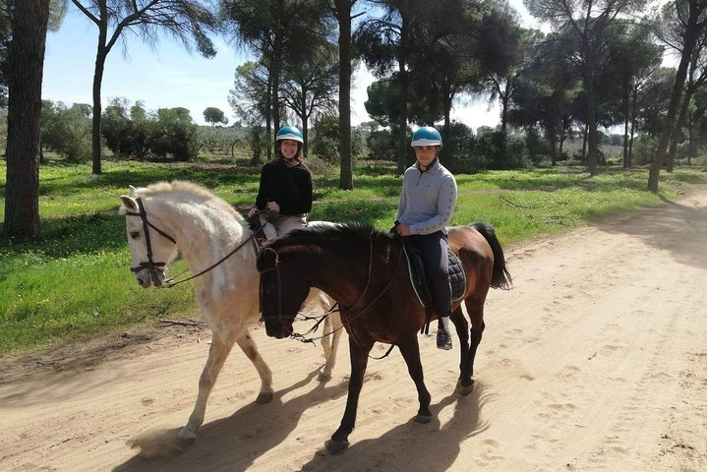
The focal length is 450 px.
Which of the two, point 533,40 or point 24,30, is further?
point 533,40

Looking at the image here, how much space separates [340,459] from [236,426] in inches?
39.7

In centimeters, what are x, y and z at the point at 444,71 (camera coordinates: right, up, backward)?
(576, 1037, -2856)

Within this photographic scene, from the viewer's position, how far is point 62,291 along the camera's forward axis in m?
6.43

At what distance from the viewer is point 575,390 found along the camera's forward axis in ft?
15.1

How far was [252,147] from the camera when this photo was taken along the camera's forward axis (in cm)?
3516

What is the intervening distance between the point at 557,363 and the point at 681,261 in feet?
21.7

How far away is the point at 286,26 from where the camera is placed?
24078 mm

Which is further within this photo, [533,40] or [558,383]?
[533,40]

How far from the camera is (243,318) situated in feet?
13.0

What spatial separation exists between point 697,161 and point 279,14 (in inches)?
2346

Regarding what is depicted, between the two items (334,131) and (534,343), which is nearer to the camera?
(534,343)

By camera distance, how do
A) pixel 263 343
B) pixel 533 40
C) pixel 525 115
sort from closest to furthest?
1. pixel 263 343
2. pixel 533 40
3. pixel 525 115

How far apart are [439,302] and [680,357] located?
357 centimetres

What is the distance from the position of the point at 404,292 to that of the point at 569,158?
6074cm

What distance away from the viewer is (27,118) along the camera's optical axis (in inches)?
363

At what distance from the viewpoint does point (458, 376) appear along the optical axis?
16.2ft

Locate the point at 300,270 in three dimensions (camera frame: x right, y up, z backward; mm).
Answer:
(-383, -251, -3270)

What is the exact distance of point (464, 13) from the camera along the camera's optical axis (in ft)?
78.8

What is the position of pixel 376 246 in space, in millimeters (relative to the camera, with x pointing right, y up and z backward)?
(183, -84, -3672)

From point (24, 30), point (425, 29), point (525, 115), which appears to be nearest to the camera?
point (24, 30)

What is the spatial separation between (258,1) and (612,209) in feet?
53.6

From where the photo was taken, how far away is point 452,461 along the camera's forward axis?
3521mm
